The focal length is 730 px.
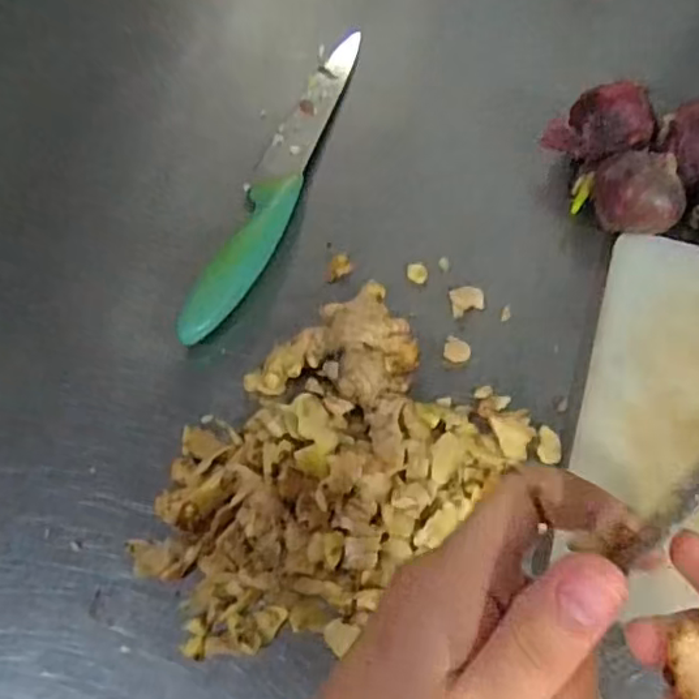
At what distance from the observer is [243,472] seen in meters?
0.377

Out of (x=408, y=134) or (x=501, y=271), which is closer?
(x=501, y=271)

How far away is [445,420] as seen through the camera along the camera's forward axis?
1.335ft

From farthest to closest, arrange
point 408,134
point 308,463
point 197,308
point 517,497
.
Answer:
point 408,134 → point 197,308 → point 308,463 → point 517,497

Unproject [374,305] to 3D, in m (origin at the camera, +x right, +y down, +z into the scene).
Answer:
(0.015, -0.026, 0.427)

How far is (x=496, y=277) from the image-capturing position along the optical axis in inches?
18.63

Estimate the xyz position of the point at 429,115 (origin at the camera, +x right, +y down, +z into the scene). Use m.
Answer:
(0.060, -0.175, 0.542)

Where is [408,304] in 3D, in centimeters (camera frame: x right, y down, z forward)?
(3.7, -2.8, 45.2)

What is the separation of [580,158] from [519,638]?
40.2 cm

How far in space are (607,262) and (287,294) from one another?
210 millimetres

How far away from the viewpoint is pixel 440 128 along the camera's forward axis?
53.9 centimetres

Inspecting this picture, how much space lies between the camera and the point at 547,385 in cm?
42.7

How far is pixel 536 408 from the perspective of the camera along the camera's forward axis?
41.8 centimetres

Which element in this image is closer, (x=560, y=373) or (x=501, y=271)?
(x=560, y=373)

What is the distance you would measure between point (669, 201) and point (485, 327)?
5.45 inches

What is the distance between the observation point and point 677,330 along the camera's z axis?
440 mm

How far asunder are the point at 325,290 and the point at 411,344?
3.00 inches

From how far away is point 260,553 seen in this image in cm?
35.4

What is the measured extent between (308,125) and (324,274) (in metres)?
0.132

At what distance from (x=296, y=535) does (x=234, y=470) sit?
0.048m

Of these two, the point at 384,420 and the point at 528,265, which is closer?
the point at 384,420

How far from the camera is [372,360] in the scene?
1.316 ft

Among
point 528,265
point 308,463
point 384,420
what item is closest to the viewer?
point 308,463
